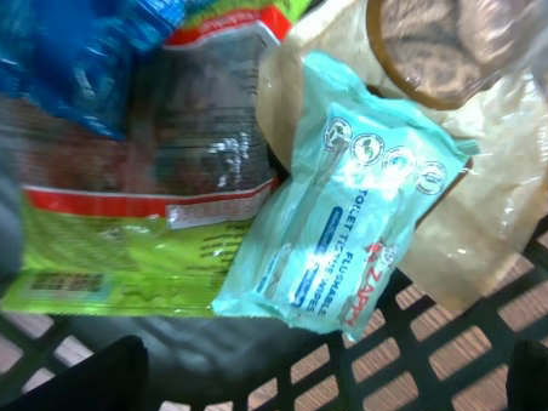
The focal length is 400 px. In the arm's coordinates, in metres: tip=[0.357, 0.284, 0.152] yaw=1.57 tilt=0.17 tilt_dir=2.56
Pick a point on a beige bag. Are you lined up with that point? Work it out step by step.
Beige bag: at (474, 230)
Going straight down, the gripper lands at: (302, 240)
Offset right in the image: about 0.083 m
Offset up in the image: about -0.001 m
Image right, in the arm's axes = (cos(yaw), sin(yaw)) = (cos(1.57), sin(1.57)) = (0.001, 1.000)
Image up, in the arm's axes = (-sin(yaw), cos(yaw)) = (-1.000, 0.001)
Move = offset right * image right + offset up * image up = 0.083 * (0.001, 1.000) + (-0.001) * (-1.000, 0.001) = (0.001, 0.083) m
Goal = tip + move = (0.357, 0.284) + (0.001, 0.083) = (0.358, 0.367) m
Length of the move = sqrt(0.001^2 + 0.083^2) = 0.083 m
Lined up (within 0.02 m)? 0.083 >= 0.02, so no
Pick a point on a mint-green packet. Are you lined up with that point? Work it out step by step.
Mint-green packet: at (377, 164)
Going straight down, the gripper lands at: (302, 240)
Offset right in the image: about 0.032 m
Offset up in the image: about 0.033 m
Image right, in the arm's axes = (cos(yaw), sin(yaw)) = (cos(1.57), sin(1.57)) = (0.001, 1.000)
Image up, in the arm's axes = (-sin(yaw), cos(yaw)) = (-1.000, 0.001)
Move = offset right * image right + offset up * image up = 0.032 * (0.001, 1.000) + 0.033 * (-1.000, 0.001) = (-0.033, 0.032) m
Goal = tip + move = (0.357, 0.284) + (-0.033, 0.032) = (0.324, 0.316) m
Length of the move = sqrt((-0.033)^2 + 0.032^2) = 0.046 m
Lined up (within 0.02 m)? 0.046 >= 0.02, so no
